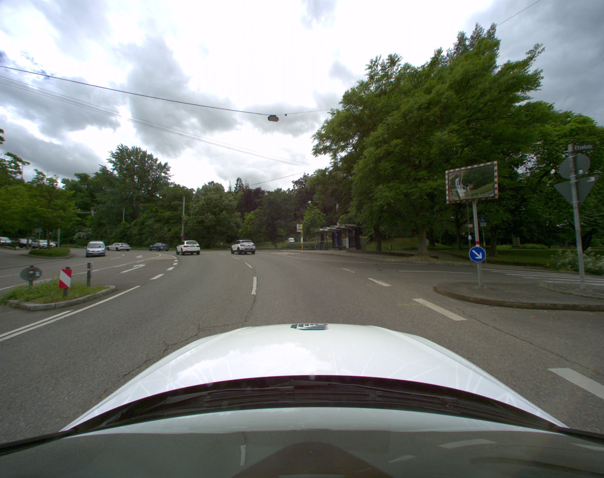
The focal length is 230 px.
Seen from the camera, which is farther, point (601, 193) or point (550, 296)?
point (601, 193)

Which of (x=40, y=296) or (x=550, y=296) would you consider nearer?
(x=550, y=296)

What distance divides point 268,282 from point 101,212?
221 ft

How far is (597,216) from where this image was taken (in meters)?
17.4

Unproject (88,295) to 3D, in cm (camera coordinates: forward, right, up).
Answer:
(641, -619, -161)

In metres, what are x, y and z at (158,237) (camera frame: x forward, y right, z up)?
(49.44, -32.28, -0.01)

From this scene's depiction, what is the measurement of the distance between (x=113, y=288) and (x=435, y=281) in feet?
35.3

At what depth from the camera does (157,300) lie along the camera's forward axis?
6.16 m

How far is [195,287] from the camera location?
772cm

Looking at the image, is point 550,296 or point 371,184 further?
point 371,184

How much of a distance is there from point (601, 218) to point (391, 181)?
61.3ft

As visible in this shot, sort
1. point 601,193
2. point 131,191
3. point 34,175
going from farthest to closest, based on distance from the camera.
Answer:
point 131,191, point 34,175, point 601,193

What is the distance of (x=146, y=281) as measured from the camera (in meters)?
9.27

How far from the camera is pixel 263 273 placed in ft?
34.5

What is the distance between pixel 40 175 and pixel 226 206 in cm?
2455

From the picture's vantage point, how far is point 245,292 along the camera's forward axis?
694cm

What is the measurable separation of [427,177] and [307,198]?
38.9 meters

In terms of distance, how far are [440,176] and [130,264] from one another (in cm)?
2033

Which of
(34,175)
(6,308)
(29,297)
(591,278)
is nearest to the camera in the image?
(6,308)

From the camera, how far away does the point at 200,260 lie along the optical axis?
58.2 feet

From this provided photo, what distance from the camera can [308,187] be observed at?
15.1m

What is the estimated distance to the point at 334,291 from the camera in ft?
21.6

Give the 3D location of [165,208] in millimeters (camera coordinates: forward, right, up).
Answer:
(57533, -35842, 7278)
